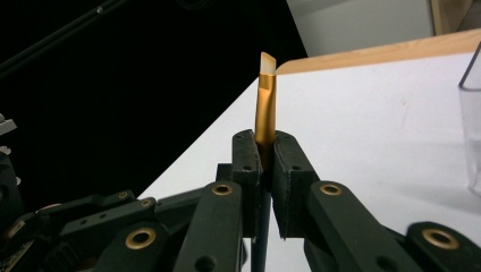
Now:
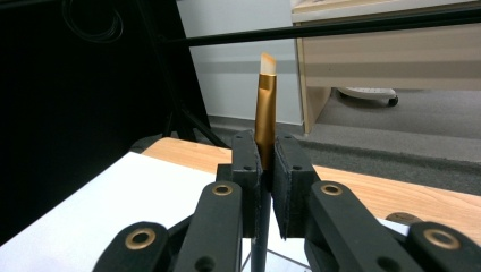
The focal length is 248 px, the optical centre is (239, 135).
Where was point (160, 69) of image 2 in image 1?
[257, 22]
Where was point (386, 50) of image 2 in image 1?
out of view
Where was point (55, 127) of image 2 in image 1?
[182, 92]
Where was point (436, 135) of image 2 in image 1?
out of view
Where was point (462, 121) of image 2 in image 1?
out of view
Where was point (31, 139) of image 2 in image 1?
[168, 104]
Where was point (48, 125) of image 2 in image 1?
[177, 90]
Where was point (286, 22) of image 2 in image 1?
out of view
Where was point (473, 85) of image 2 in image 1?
out of view
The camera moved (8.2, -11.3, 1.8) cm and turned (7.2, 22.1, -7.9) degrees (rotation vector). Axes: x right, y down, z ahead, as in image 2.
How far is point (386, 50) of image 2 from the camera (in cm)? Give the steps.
Match in image 1: out of view, so can't triangulate
Estimated depth ≈ 109.9 cm
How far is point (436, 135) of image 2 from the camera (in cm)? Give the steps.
Match in image 1: out of view, so can't triangulate
Estimated depth ≈ 130.0 cm
